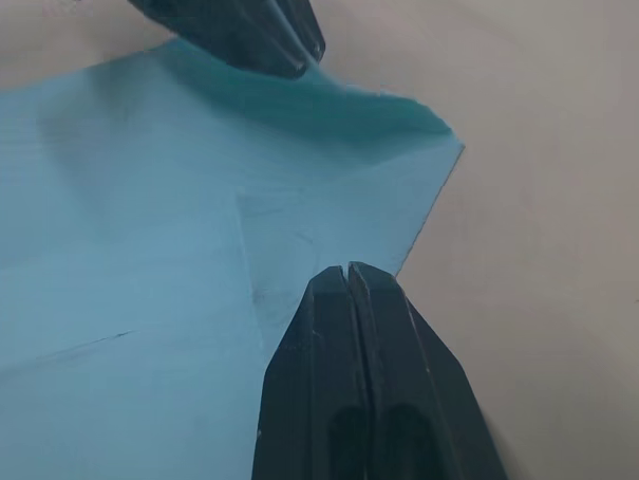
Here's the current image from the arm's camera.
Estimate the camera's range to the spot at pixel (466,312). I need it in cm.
Depth: 10.2 cm.
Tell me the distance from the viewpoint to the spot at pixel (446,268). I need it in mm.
Somewhere near 107 mm.
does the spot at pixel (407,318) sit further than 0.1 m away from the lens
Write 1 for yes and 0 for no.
0
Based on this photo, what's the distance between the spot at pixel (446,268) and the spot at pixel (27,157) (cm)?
They're about 14.9 cm apart.
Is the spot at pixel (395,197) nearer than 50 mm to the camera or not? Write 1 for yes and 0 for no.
0
